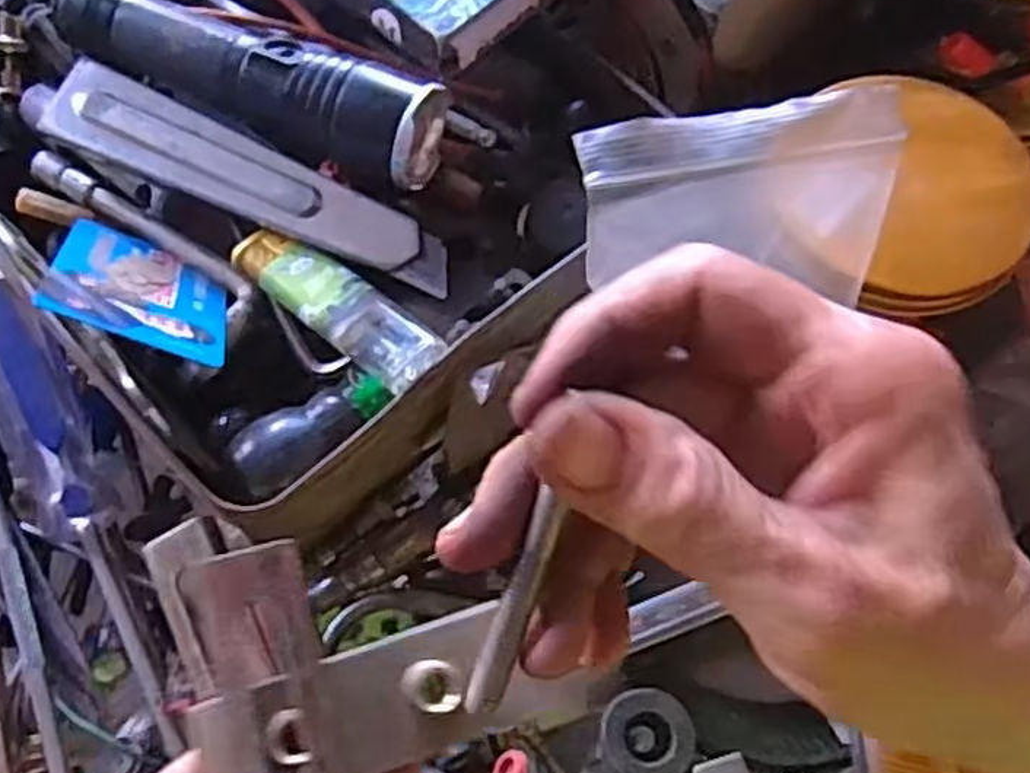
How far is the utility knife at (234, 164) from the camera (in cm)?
32.5
